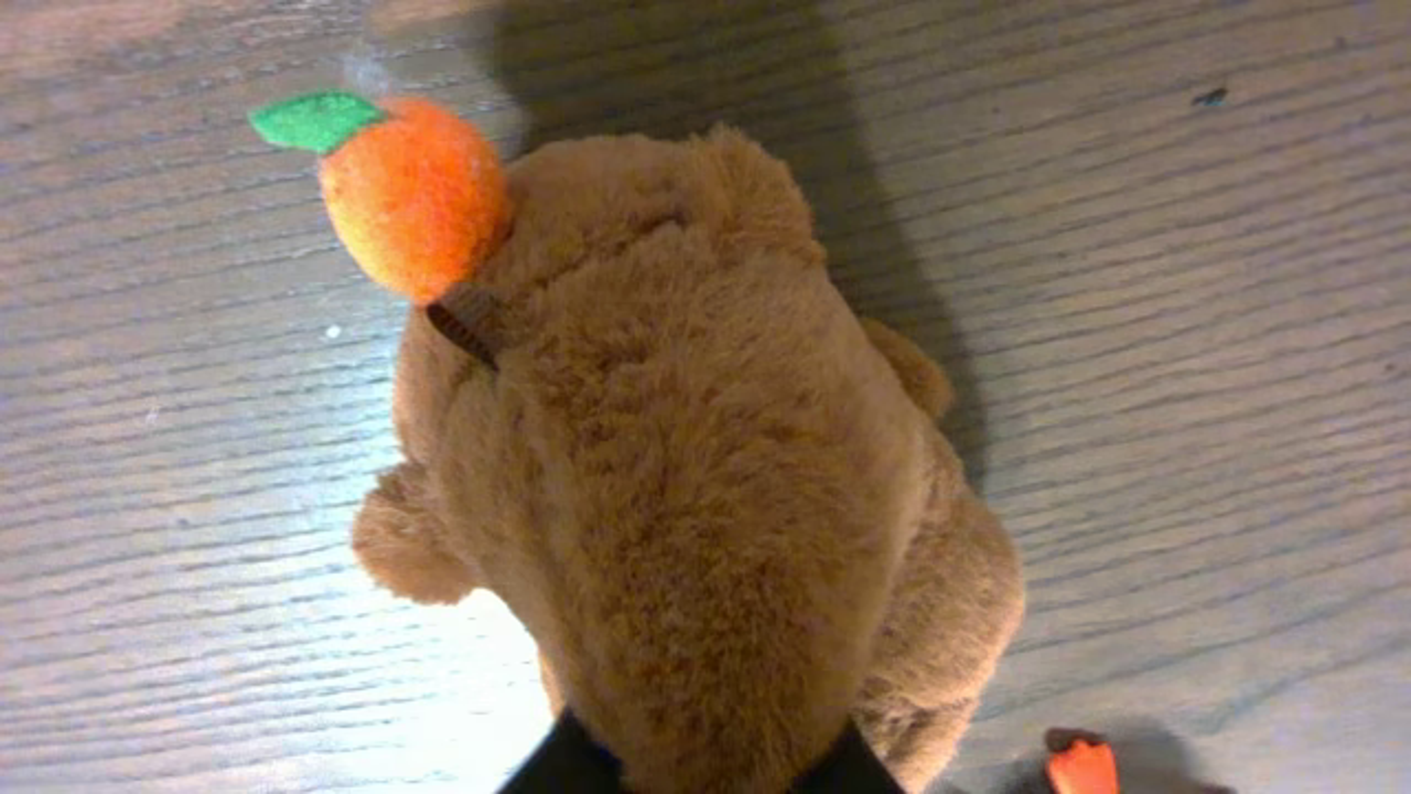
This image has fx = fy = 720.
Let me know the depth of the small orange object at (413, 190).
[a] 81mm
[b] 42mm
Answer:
a
